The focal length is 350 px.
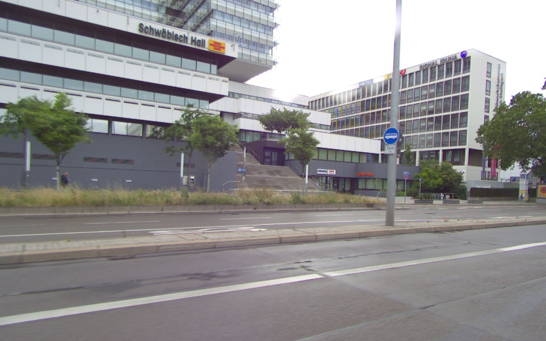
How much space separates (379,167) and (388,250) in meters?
50.7

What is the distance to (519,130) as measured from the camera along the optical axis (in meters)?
48.2

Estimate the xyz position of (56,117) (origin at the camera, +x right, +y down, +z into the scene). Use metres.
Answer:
(-11.72, -2.74, 18.55)

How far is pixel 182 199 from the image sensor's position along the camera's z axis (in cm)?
2016

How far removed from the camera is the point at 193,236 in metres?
8.11

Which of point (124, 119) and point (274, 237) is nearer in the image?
point (274, 237)

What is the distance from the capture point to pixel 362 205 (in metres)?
27.2

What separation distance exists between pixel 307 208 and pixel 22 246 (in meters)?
19.1

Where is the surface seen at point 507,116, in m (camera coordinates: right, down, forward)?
(31.55, -6.95, 48.76)

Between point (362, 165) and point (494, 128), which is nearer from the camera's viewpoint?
point (494, 128)

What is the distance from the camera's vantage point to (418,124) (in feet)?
253

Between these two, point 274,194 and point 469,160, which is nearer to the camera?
point 274,194

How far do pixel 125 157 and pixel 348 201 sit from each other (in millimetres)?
24974

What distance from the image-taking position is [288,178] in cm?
5116

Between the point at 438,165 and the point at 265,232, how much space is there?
5748cm

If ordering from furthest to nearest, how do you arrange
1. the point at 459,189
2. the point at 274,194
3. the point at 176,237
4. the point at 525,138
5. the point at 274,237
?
1. the point at 459,189
2. the point at 525,138
3. the point at 274,194
4. the point at 274,237
5. the point at 176,237

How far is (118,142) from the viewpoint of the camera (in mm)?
37687

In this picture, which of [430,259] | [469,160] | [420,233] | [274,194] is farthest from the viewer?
[469,160]

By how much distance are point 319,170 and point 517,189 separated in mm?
27866

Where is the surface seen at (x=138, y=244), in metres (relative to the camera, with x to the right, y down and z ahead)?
(-2.86, 1.52, 7.24)

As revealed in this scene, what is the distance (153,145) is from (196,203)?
22.0 m

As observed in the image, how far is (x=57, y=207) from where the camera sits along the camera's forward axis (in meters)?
16.5

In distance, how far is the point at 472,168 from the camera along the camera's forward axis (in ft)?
228
